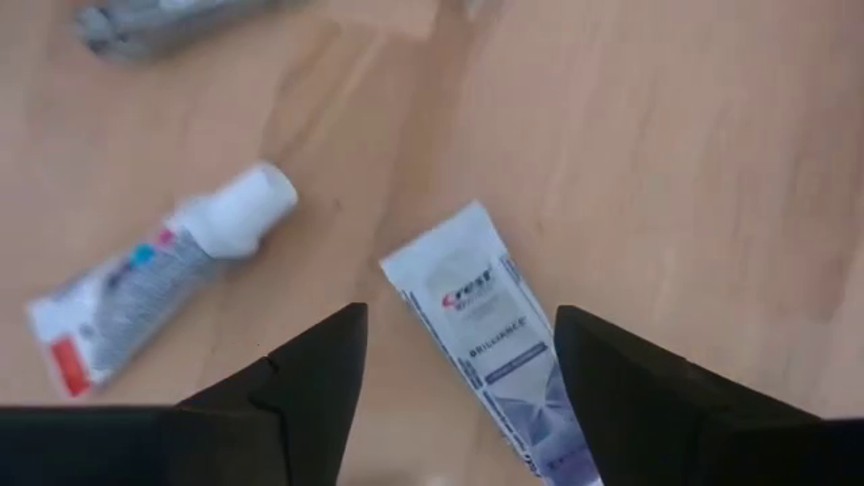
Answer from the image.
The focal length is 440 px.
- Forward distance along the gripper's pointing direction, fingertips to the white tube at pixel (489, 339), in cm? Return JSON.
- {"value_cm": 1.0}
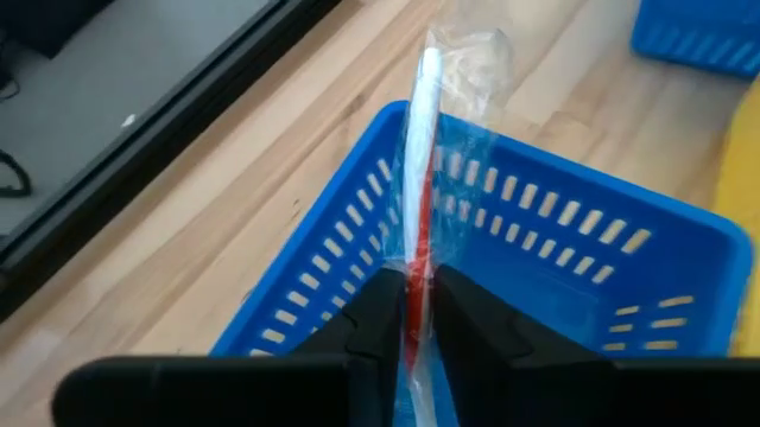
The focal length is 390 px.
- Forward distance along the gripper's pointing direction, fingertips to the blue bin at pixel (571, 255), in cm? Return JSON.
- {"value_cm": 3.1}
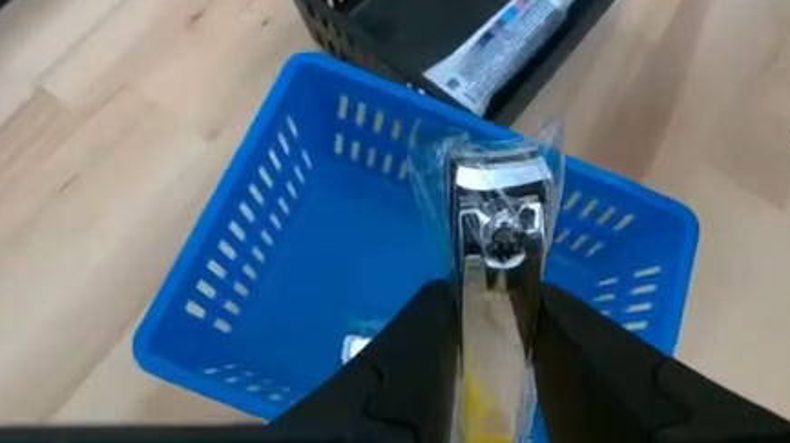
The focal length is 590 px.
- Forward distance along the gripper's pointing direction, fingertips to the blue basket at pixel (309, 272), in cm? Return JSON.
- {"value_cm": 11.2}
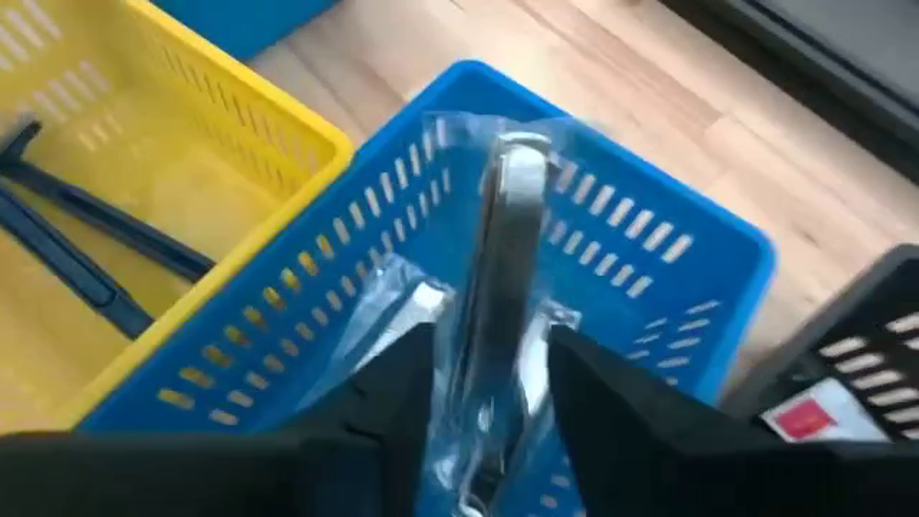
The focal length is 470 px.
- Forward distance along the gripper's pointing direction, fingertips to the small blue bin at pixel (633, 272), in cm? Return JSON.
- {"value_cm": 5.7}
